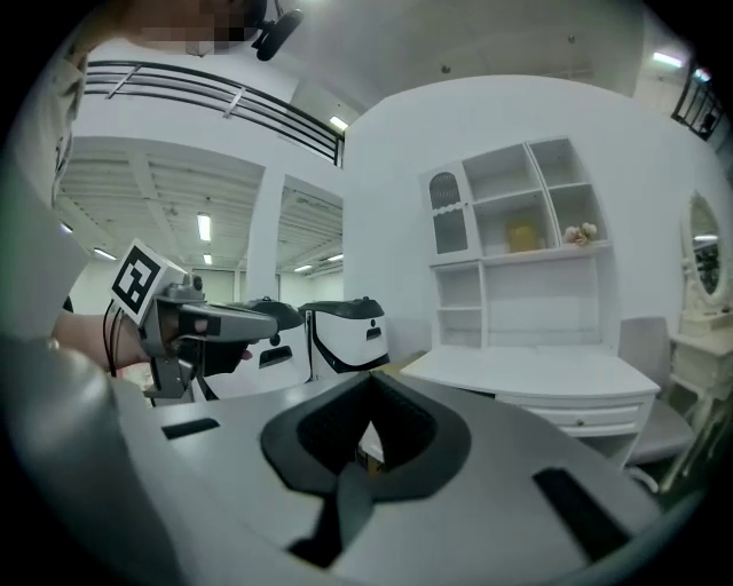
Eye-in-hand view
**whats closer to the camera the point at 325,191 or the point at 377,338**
the point at 377,338

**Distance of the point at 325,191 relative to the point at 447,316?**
approx. 1828 mm

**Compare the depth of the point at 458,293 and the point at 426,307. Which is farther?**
the point at 426,307

